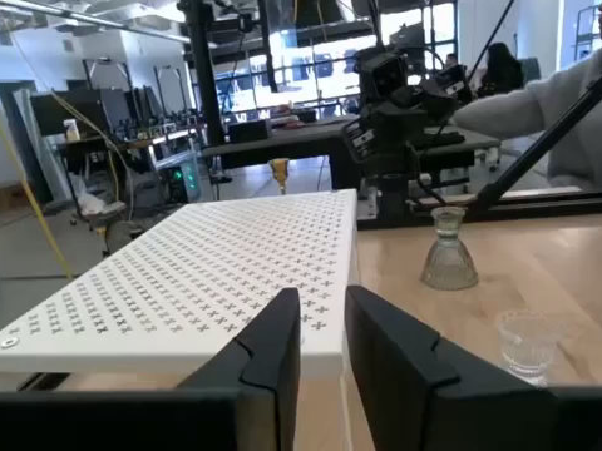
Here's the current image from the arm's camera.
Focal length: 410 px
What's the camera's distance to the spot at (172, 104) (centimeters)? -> 526.3 cm
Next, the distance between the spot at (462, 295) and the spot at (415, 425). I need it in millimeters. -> 464 mm
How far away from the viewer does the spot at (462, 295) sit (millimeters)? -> 491 mm
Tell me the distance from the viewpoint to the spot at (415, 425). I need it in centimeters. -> 6.4 cm
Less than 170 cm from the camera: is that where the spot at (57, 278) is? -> no
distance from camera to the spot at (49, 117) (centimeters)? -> 404.6 cm
